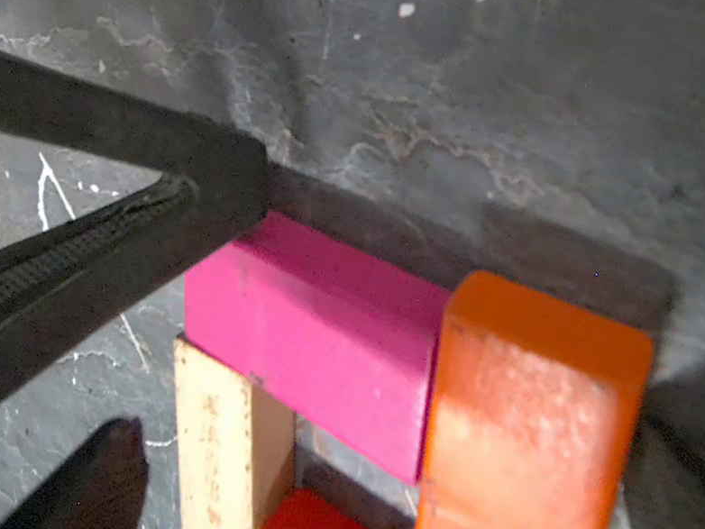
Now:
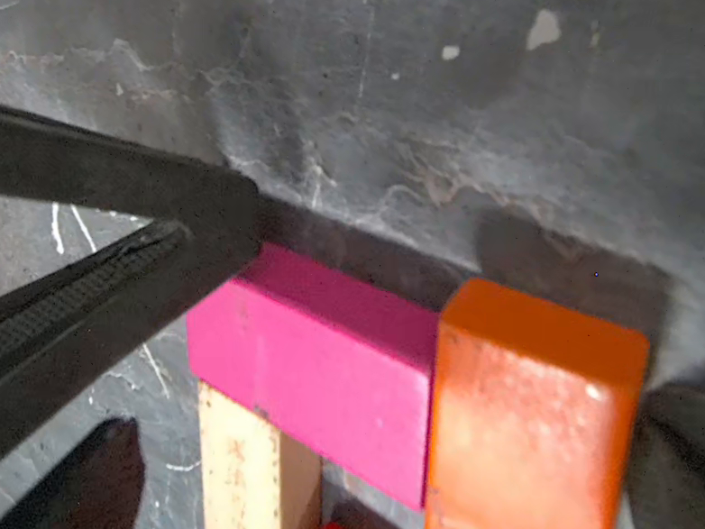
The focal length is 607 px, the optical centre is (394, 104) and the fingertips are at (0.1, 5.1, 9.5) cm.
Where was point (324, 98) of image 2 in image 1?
[291, 62]
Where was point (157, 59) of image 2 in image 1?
[137, 33]
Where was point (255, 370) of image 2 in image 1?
[252, 335]
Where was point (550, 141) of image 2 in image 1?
[499, 90]
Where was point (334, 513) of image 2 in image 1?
[305, 474]
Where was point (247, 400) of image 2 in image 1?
[239, 364]
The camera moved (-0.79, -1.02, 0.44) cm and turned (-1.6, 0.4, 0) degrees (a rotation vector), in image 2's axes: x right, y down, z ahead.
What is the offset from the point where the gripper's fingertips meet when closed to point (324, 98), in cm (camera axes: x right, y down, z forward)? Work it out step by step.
Same point in image 1: (291, 62)
Lens distortion: small
With the camera's turn undone = (291, 62) rotated by (1.6, -0.4, 0) degrees = (286, 45)
Shift in y = 45 - 98 = -53 px
Pixels from centre = 45 - 104 = -59 px
Depth = (focal length * move down - pixels from centre * move ahead) / shift = (607 * (-1.02) - (-59) * 0.44) / (-53) = (-619.14 - (-25.96)) / (-53) = -593.18 / (-53) = 11.2 cm
Right of the camera = (x - centre x) * depth / focal length = (324 - 394) * 11.2 / 607 = -1.3 cm
Down from the camera = (y - centre y) * depth / focal length = (98 - 104) * 11.2 / 607 = -0.1 cm
Offset = (right, down, depth) - fingertips = (-1.3, -0.1, 11.2) - (0.1, 5.1, 9.5) = (-1.4, -5.2, 1.7) cm
If I closed now, would that point be between the fingertips? no
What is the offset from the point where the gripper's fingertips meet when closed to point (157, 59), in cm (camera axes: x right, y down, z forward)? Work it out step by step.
Same point in image 1: (137, 33)
Lens distortion: small
With the camera's turn undone = (137, 33) rotated by (1.6, -0.4, 0) degrees = (131, 16)
Shift in y = 16 - 59 = -43 px
Pixels from centre = 16 - 104 = -88 px
Depth = (focal length * move down - pixels from centre * move ahead) / shift = (607 * (-1.02) - (-88) * 0.44) / (-43) = (-619.14 - (-38.72)) / (-43) = -580.42 / (-43) = 13.5 cm
Right of the camera = (x - centre x) * depth / focal length = (157 - 394) * 13.5 / 607 = -5.3 cm
Down from the camera = (y - centre y) * depth / focal length = (59 - 104) * 13.5 / 607 = -1.0 cm
Offset = (right, down, depth) - fingertips = (-5.3, -1.0, 13.5) - (0.1, 5.1, 9.5) = (-5.4, -6.1, 4.0) cm
If I closed now, would that point be between the fingertips? no
